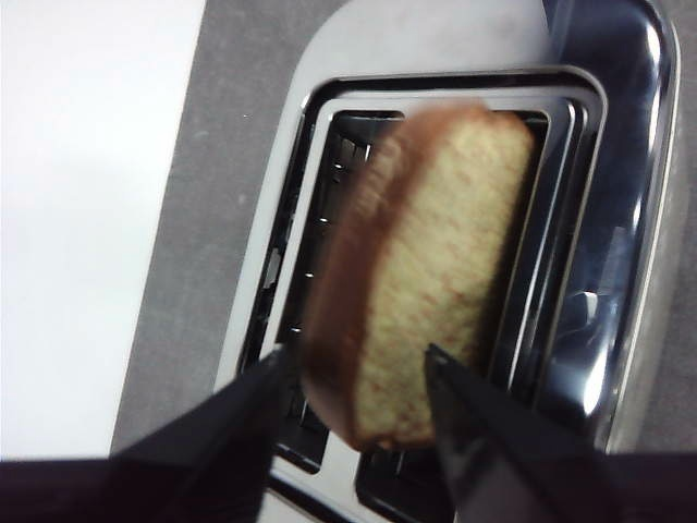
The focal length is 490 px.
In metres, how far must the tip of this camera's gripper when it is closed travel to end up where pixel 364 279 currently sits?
0.02

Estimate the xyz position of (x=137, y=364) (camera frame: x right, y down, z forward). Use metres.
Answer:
(-0.252, 0.118, 0.573)

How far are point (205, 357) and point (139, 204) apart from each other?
196 mm

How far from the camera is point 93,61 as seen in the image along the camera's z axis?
50.4cm

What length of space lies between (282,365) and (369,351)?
0.02 meters

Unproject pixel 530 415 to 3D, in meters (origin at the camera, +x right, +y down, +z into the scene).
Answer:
(0.032, 0.029, 0.092)

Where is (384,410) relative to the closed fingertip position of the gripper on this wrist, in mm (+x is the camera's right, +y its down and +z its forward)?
(8, 14, 3)

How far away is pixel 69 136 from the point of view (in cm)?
49.5

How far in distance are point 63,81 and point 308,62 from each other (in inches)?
14.75

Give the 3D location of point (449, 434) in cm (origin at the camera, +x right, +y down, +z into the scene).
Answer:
(2.1, 3.8, 11.1)

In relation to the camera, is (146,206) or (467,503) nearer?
(467,503)

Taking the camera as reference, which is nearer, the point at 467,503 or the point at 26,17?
the point at 467,503

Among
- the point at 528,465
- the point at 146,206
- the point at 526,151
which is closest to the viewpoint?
the point at 528,465

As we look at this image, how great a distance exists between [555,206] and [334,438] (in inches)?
4.65

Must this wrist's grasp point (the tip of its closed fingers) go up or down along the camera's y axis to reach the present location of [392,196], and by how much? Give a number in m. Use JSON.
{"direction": "up", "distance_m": 0.045}

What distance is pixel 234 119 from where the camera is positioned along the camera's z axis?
53.1cm

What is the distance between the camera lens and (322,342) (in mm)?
141

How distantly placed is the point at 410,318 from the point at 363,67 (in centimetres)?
12.5

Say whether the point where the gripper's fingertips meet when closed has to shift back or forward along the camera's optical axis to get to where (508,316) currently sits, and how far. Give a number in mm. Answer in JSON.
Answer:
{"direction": "forward", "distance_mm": 23}

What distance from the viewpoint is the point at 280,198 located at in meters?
0.23

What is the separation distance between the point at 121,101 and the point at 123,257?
0.555 feet

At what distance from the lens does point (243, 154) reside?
51.7 centimetres

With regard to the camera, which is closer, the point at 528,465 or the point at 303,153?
the point at 528,465

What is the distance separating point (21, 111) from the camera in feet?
1.50

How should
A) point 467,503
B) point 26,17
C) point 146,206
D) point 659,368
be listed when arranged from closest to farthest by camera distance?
point 467,503
point 659,368
point 26,17
point 146,206

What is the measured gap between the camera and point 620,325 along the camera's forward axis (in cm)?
14.3

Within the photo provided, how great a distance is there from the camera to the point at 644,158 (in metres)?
0.14
